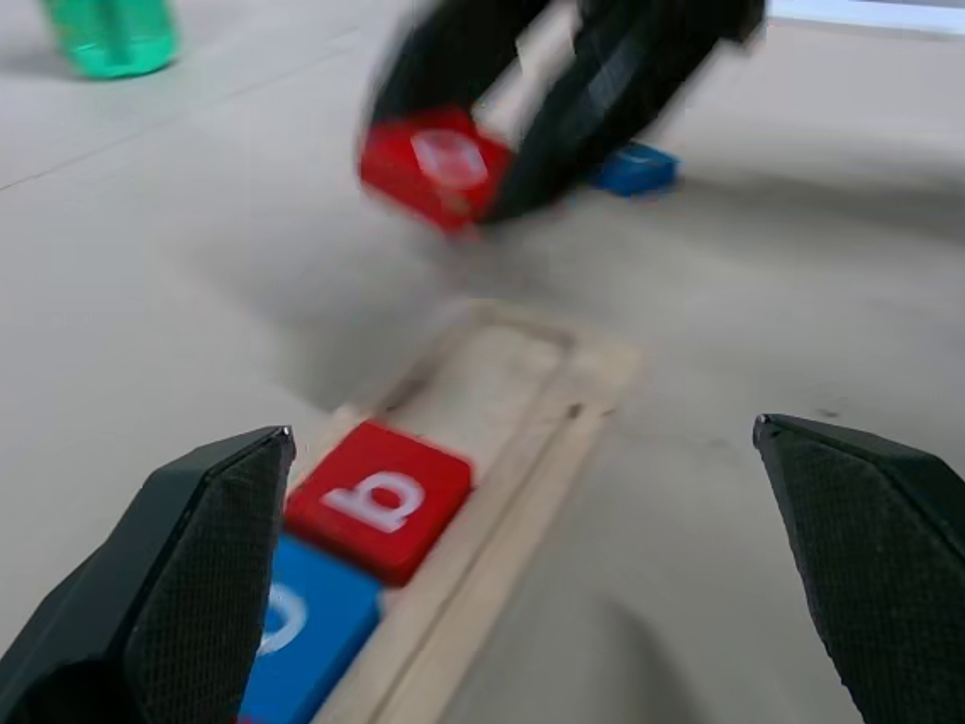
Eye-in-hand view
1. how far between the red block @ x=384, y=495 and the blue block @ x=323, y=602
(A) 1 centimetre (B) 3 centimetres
B
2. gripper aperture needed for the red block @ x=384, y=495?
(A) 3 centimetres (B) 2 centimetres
A
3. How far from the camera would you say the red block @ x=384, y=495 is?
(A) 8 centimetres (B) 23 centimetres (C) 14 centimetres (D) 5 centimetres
C
